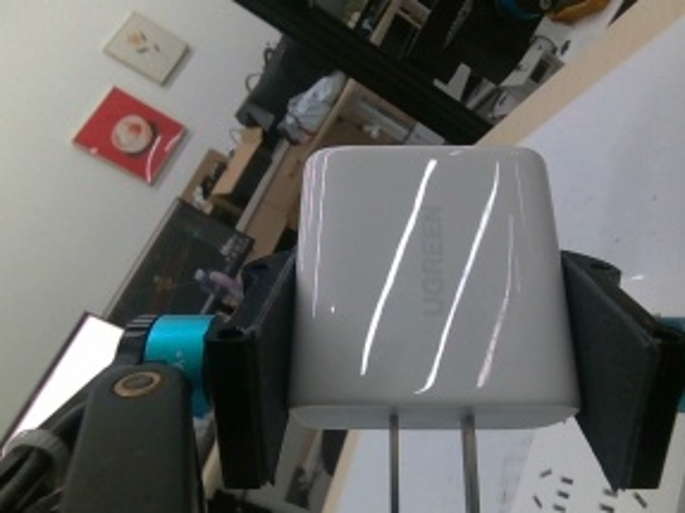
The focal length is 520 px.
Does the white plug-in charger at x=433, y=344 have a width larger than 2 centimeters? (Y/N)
Y
